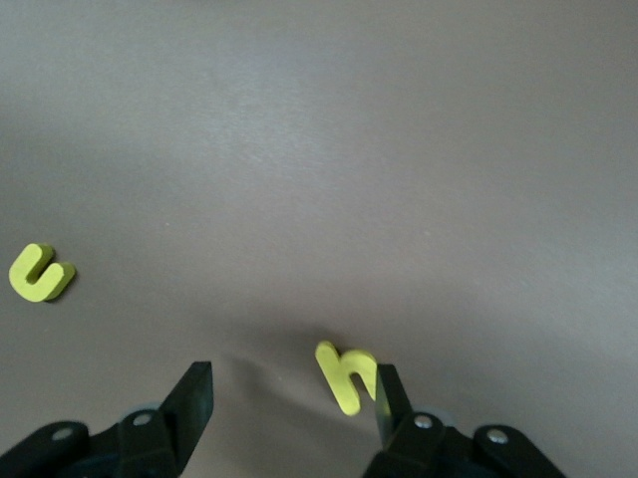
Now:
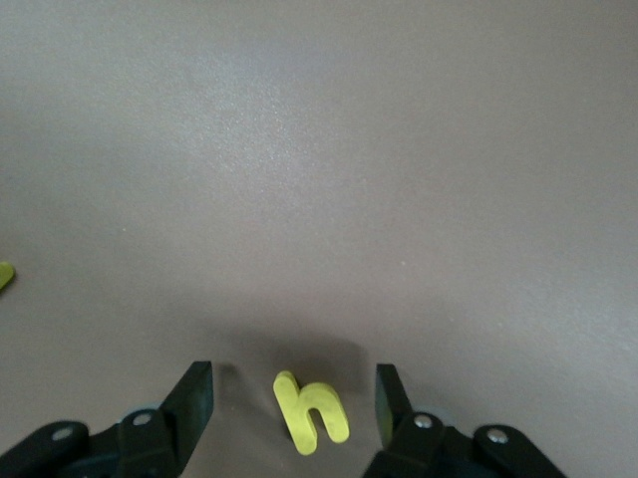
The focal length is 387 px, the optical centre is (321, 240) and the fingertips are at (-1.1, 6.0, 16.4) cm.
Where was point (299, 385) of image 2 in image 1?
[339, 353]
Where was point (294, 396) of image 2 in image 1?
[335, 363]
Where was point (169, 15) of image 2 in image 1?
[189, 21]
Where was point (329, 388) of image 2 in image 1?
[368, 354]
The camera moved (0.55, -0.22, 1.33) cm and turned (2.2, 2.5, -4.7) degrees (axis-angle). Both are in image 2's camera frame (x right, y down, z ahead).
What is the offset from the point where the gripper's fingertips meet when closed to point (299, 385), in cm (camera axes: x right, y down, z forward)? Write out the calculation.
Same point in image 1: (339, 353)
Lens distortion: small
Corrected for the turn = (339, 353) rotated by (-2.2, -2.5, 4.7) degrees = (312, 370)
Parallax in y = 370 - 385 = -15 px
Pixels from centre = 370 - 240 = 130 px
Depth = (focal length * move down - pixels from centre * move ahead) / parallax = (387 * (-0.22) - 130 * 1.33) / (-15) = (-85.14 - 172.9) / (-15) = -258.04 / (-15) = 17.2 cm
Right of the camera = (x - centre x) * depth / focal length = (299 - 321) * 17.2 / 387 = -1.0 cm
Down from the camera = (y - centre y) * depth / focal length = (385 - 240) * 17.2 / 387 = 6.4 cm
Offset = (right, down, depth) - fingertips = (-1.0, 6.4, 17.2) - (-1.1, 6.0, 16.4) = (0.1, 0.4, 0.8) cm
Between the fingers? maybe
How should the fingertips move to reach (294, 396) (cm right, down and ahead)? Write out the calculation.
Same point in image 1: (335, 363)
Lens distortion: small
Corrected for the turn = (335, 363) rotated by (-2.2, -2.5, 4.7) degrees = (307, 380)
Parallax in y = 380 - 396 = -16 px
Pixels from centre = 380 - 240 = 140 px
Depth = (focal length * move down - pixels from centre * move ahead) / parallax = (387 * (-0.22) - 140 * 1.33) / (-16) = (-85.14 - 186.2) / (-16) = -271.34 / (-16) = 17.0 cm
Right of the camera = (x - centre x) * depth / focal length = (294 - 321) * 17.0 / 387 = -1.2 cm
Down from the camera = (y - centre y) * depth / focal length = (396 - 240) * 17.0 / 387 = 6.9 cm
Offset = (right, down, depth) - fingertips = (-1.2, 6.9, 17.0) - (-1.1, 6.0, 16.4) = (-0.1, 0.9, 0.6) cm
Between the fingers? yes
